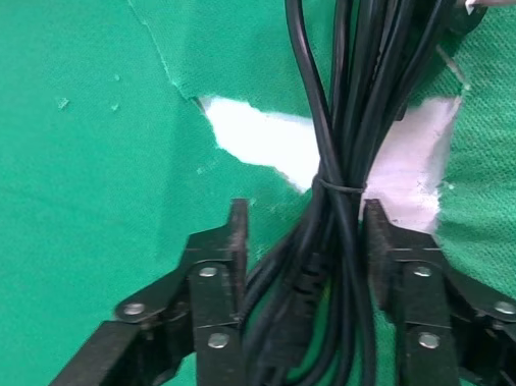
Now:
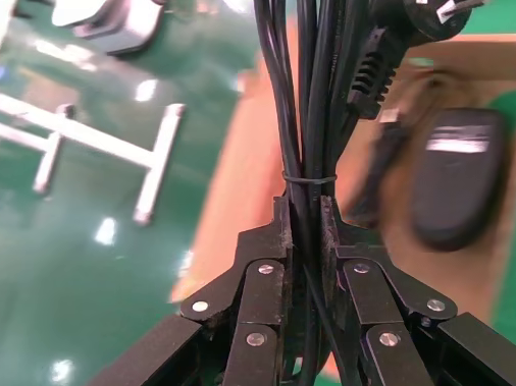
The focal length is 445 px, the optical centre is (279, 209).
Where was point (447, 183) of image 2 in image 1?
out of view
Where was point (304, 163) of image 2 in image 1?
moved
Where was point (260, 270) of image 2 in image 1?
on the gripper
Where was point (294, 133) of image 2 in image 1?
moved
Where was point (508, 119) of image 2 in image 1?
out of view
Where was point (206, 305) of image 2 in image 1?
on the gripper
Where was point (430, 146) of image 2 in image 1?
out of view
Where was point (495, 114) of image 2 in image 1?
out of view
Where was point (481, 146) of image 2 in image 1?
out of view
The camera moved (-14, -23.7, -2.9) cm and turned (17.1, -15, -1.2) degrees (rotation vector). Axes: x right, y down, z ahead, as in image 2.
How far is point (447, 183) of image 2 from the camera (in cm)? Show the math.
In image 1: out of view, so can't triangulate
Depth ~ 31.4 cm
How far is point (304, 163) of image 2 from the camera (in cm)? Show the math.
In image 1: it moved, so can't triangulate
Depth ~ 15.3 cm
